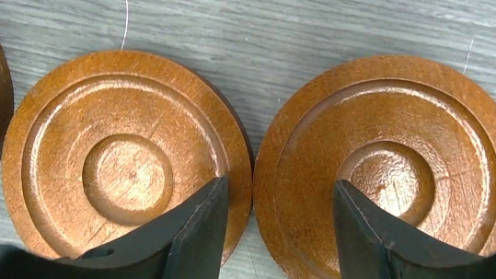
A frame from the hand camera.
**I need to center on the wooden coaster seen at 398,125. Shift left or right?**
Right.

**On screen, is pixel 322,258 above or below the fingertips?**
Below.

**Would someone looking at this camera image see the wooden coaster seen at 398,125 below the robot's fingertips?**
No.

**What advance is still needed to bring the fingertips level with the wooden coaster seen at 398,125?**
~1.5 centimeters.

